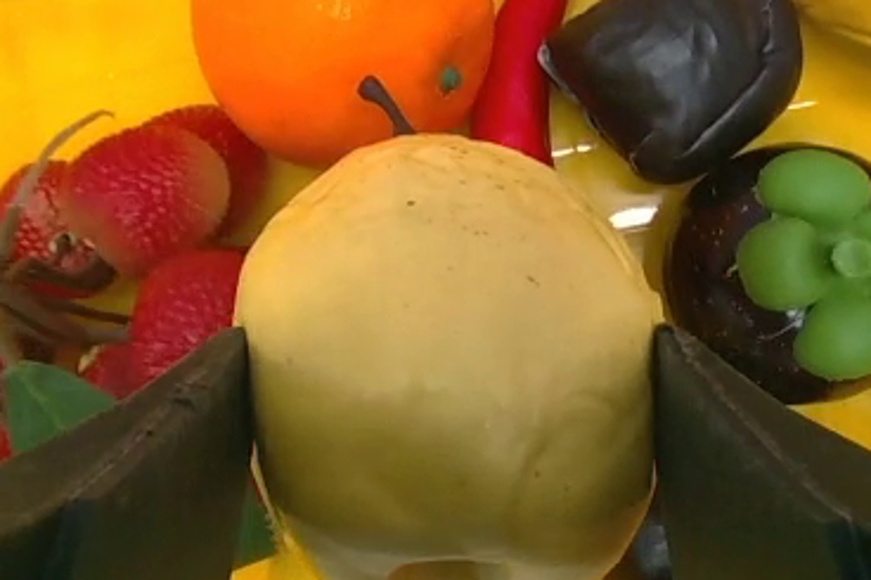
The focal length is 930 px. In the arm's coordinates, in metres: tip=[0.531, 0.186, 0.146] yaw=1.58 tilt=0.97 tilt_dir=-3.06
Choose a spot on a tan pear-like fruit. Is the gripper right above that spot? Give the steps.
Tan pear-like fruit: pixel (446, 365)
Going straight down, the gripper lands at: (456, 352)
Offset right in the image: about 0.002 m
Offset up in the image: about 0.000 m
Image right, in the arm's axes = (cos(yaw), sin(yaw)) = (cos(1.58), sin(1.58)) = (-0.009, 1.000)
Image up, in the arm's axes = (-sin(yaw), cos(yaw)) = (-1.000, -0.009)
Move = offset right * image right + offset up * image up = 0.002 * (-0.009, 1.000) + 0.000 * (-1.000, -0.009) = (0.000, 0.002) m
New position = tip + move = (0.531, 0.186) + (0.000, 0.002) = (0.531, 0.188) m
Length of the move = sqrt(0.000^2 + 0.002^2) = 0.002 m
Lined up (within 0.02 m)? 0.002 < 0.02, so yes
